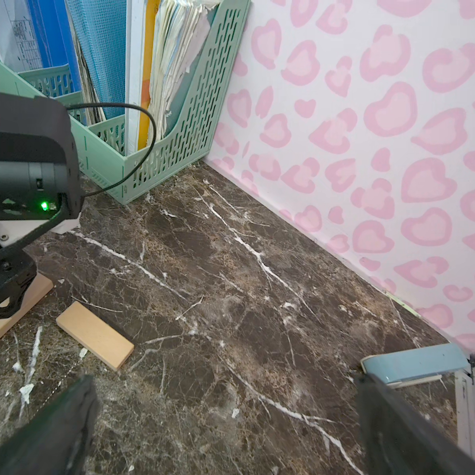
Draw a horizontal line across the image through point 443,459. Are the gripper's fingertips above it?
yes
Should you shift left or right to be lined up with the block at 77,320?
left
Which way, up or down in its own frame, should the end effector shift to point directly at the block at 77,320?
down
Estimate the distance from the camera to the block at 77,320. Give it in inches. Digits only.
12.3
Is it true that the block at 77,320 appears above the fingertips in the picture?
yes
